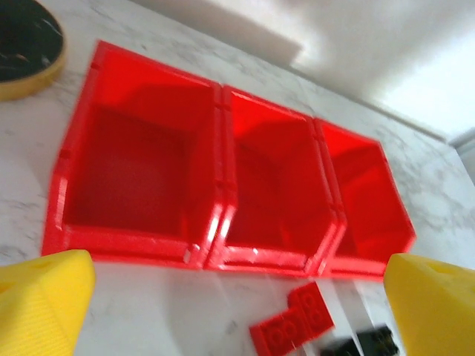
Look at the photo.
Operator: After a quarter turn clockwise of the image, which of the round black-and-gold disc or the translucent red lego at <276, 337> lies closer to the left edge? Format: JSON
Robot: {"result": "the translucent red lego"}
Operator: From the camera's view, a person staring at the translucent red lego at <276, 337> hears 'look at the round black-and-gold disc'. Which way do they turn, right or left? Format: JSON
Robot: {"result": "left"}
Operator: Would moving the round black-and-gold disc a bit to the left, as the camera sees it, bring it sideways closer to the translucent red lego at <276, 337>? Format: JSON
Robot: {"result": "no"}
